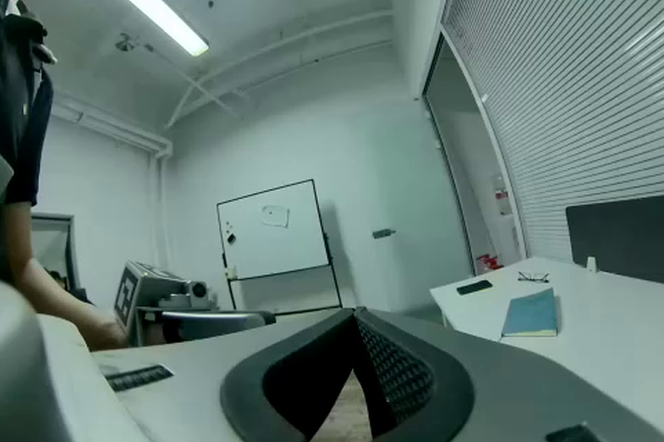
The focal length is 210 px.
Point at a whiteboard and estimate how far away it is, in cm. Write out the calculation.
Position in the image: (276, 228)
Edges: (264, 193), (279, 273)
Size in pixels = sqrt((279 - 264)**2 + (273 - 193)**2) = 81 px
Physical size ~ 84.4 cm
Distance from the camera = focal length * physical size / size in pixels = 210 * 84.4 / 81 = 218.8 cm
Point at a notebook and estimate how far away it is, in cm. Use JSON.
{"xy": [530, 314], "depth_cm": 45.2}
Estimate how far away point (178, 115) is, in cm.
249.0
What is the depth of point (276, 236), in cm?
203.3
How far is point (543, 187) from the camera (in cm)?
78.1
